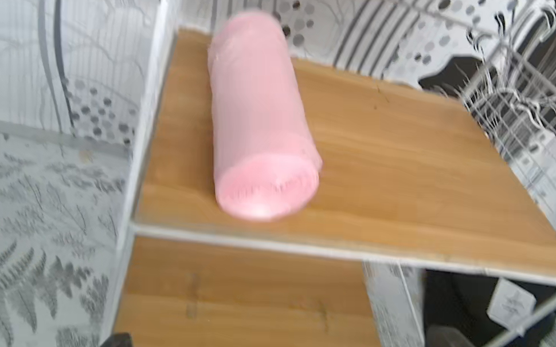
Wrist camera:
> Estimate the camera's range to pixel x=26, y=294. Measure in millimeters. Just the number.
385
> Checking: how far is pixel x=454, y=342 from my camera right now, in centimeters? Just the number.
9.1
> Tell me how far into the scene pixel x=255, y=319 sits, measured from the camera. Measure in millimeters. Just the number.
436
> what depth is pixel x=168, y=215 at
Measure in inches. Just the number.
7.8
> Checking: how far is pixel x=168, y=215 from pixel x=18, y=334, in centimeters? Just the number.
26.9
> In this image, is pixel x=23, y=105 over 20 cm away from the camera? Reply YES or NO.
YES
